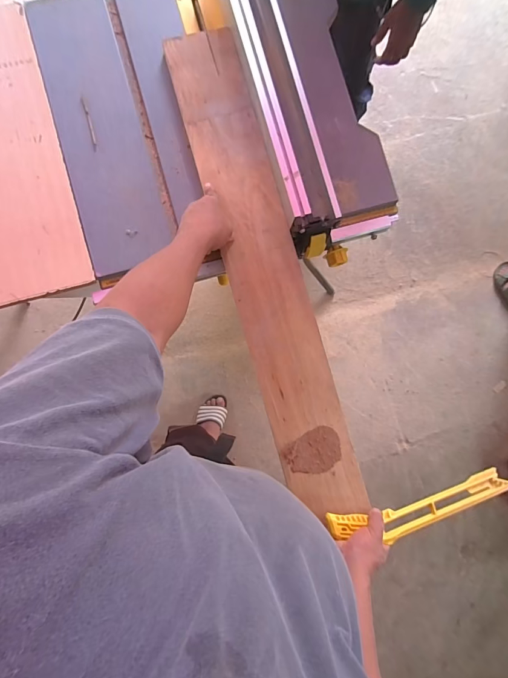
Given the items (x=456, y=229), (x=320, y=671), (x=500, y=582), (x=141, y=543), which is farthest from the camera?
(x=456, y=229)

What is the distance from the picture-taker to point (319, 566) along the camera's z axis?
1.066ft

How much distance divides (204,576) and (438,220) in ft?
5.409

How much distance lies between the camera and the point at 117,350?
28.1 cm

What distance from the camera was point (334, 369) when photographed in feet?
4.699

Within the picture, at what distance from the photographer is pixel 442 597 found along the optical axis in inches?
49.20

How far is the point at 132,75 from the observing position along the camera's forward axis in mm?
651

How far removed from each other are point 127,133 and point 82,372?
0.581 meters

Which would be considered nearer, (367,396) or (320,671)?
(320,671)

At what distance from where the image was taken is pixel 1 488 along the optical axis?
14.7 cm

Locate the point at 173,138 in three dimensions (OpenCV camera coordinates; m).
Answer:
(-0.151, -0.376, 0.650)

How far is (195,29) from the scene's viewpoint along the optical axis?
0.655 metres

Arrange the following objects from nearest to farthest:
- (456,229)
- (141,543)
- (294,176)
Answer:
(141,543)
(294,176)
(456,229)

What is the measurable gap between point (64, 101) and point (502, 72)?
1.813 meters

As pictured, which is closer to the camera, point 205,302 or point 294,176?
point 294,176

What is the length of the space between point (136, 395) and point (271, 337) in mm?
367

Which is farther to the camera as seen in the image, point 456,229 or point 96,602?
point 456,229

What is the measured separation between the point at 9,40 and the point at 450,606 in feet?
6.523

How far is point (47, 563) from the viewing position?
5.53 inches

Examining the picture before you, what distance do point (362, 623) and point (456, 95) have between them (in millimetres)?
1924

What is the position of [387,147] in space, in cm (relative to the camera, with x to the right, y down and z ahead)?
(59.2, -85.0, 154.1)

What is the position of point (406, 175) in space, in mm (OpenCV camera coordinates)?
(676, -724, 1535)

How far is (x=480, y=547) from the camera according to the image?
4.149 ft
